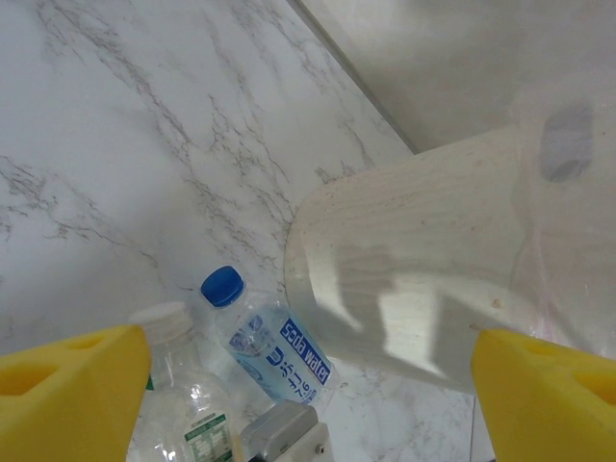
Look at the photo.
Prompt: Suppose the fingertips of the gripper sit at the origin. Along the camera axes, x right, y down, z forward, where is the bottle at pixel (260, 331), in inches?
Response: (-1.5, 2.1, 8.4)

